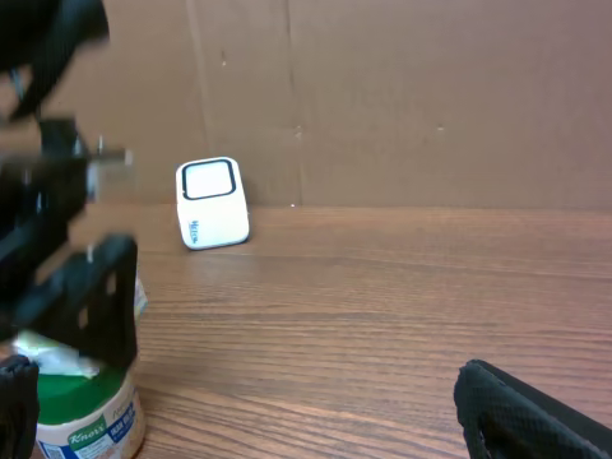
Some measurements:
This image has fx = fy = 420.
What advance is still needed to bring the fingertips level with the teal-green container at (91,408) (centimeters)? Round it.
The teal-green container at (91,408): 11 centimeters.
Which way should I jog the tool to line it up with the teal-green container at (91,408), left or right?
From what I can see, left.
